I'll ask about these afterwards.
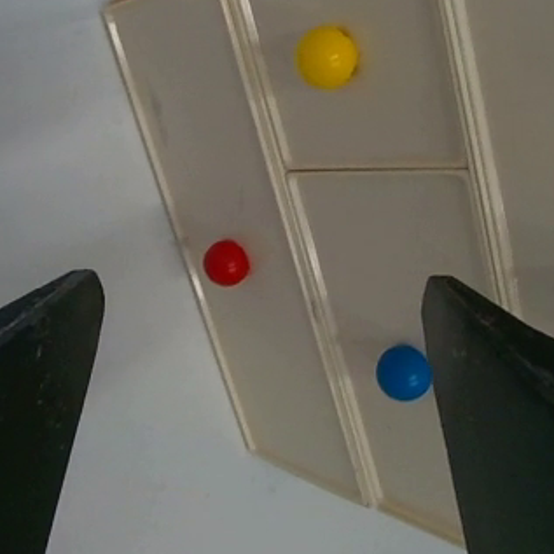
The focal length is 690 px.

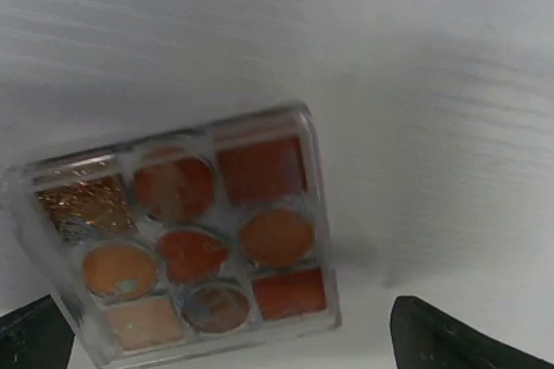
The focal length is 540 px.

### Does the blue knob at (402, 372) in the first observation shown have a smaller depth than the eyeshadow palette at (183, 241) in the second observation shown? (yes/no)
no

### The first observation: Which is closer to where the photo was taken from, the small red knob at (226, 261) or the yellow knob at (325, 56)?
yellow knob

